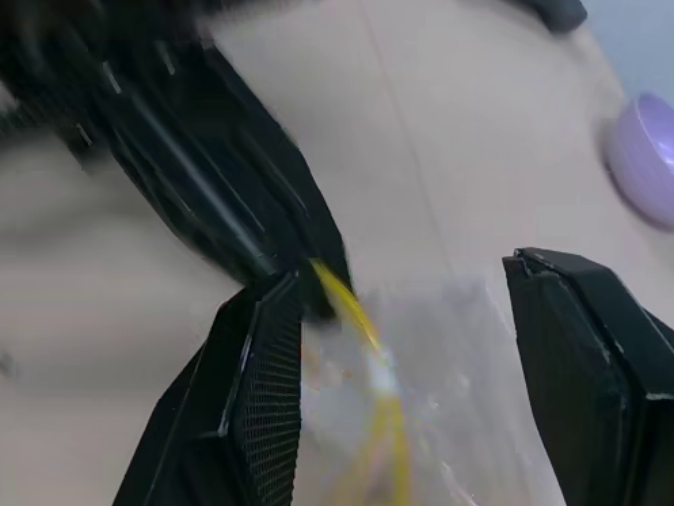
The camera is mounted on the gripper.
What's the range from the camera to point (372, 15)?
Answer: That's 36.0 cm.
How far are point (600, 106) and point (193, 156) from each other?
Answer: Roughly 52.7 cm in a straight line.
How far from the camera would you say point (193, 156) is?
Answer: That's 11.4 cm.
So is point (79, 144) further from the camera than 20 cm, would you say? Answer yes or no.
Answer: No
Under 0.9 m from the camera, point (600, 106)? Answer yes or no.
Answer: Yes
